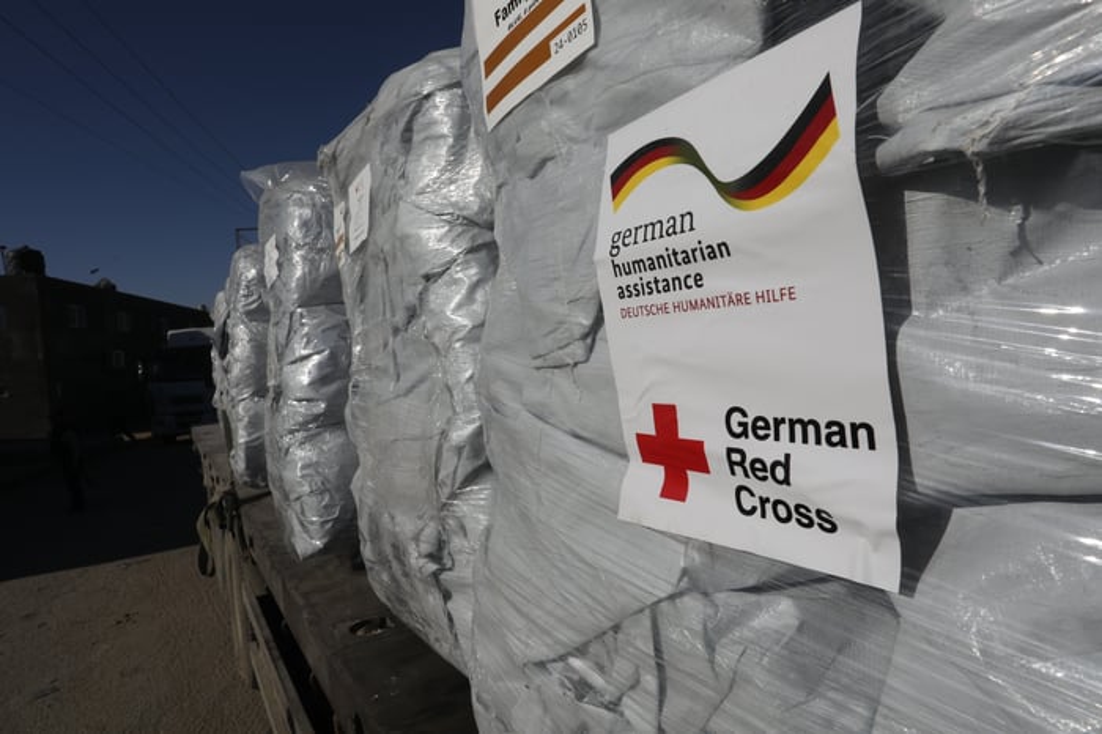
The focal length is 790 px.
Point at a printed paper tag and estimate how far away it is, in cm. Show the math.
Location: (359, 208)
Edges: (353, 251), (364, 166)
Apparent size = sqrt((364 - 353)**2 + (251 - 166)**2) = 86 px
Actual size ~ 26.0 cm
Depth = focal length * actual size / apparent size = 790 * 26.0 / 86 = 238.8 cm
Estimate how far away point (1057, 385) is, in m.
0.896
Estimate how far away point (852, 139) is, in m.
0.988
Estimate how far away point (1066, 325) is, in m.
0.897
